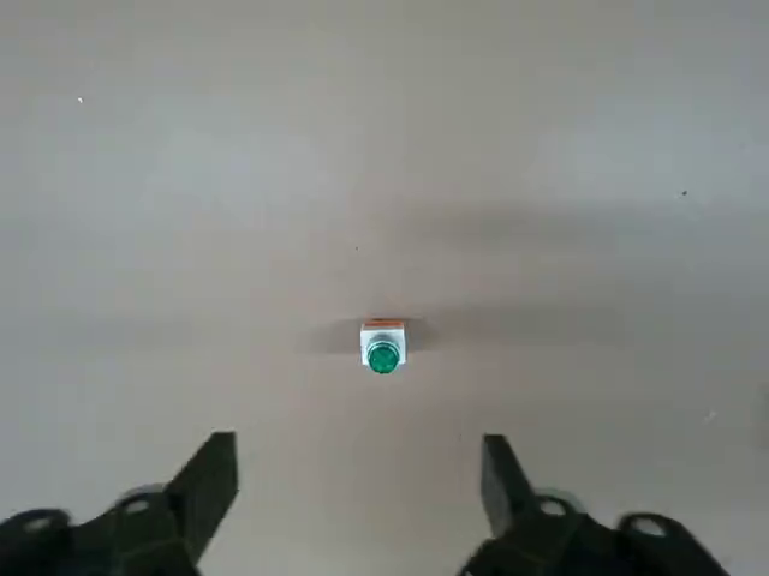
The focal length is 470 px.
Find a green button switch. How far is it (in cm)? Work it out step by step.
Position in the image: (382, 353)
Opposite edges: (383, 341), (383, 373)
Size in the image = 373 − 341 = 32 px
True size ≈ 2.6 cm
Distance from the camera = focal length × true size ÷ size in the image = 470 × 2.6 ÷ 32 = 38.2 cm
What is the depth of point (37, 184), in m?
0.408
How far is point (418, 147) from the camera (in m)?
0.406
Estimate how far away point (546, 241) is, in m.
0.422
